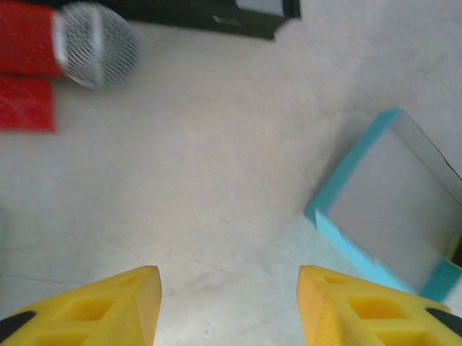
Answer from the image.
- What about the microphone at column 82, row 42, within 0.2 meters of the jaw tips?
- yep
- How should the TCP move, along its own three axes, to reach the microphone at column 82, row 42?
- left by 0.082 meters; up by 0.069 meters; forward by 0.107 meters
